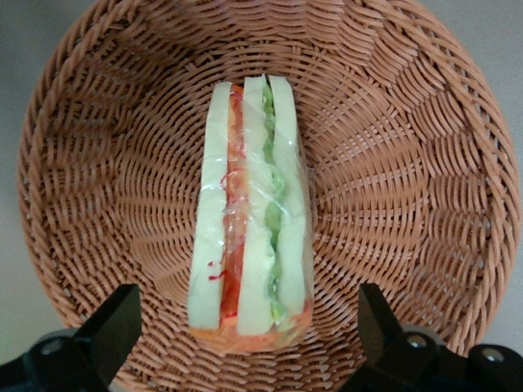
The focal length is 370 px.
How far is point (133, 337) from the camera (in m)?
0.14
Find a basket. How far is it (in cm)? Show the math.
Position in the image: (436, 122)
Opposite edges: (18, 167), (516, 167)
Size in the image = 516 − 18 = 498 px
Physical size ≈ 28.1 cm
Distance from the camera = focal length × physical size ÷ size in the image = 370 × 28.1 ÷ 498 = 20.9 cm
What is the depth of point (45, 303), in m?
0.32
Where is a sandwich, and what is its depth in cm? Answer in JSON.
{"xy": [251, 220], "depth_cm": 16.0}
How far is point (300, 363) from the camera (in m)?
0.26
